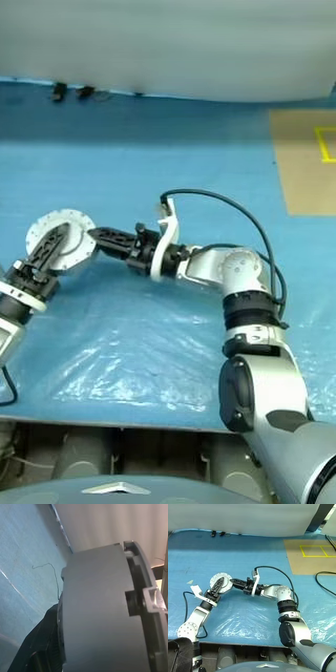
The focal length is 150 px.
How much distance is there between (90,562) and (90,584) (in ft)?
0.043

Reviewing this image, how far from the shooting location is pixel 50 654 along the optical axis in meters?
0.063

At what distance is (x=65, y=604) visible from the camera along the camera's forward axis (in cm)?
6.4

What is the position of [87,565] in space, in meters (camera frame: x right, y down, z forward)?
(0.002, -0.010, 0.072)

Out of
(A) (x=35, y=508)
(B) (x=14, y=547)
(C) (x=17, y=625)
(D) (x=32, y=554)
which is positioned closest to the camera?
(C) (x=17, y=625)

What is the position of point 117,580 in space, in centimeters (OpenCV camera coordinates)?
(1.5, -0.3, 6.4)

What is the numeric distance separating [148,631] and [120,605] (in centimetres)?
1.6

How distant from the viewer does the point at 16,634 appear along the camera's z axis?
141 mm

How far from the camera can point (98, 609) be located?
6.0 cm

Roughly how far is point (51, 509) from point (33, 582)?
43.1 cm

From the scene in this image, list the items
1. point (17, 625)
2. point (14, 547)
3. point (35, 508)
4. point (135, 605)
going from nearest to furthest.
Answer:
1. point (135, 605)
2. point (17, 625)
3. point (14, 547)
4. point (35, 508)

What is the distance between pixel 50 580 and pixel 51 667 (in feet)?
0.726

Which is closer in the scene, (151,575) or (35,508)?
(151,575)

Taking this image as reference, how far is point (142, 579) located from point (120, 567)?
0.036 feet

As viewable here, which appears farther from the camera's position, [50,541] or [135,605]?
[50,541]

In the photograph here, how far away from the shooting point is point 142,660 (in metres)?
0.055

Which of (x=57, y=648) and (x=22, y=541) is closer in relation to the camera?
(x=57, y=648)

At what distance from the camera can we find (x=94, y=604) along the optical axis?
0.061 metres

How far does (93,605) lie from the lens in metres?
0.061

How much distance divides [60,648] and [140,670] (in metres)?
0.035

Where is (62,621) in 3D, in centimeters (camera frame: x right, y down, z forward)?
(-0.9, 1.4, 6.2)

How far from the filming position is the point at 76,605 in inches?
2.45

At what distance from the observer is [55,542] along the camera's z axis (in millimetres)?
425
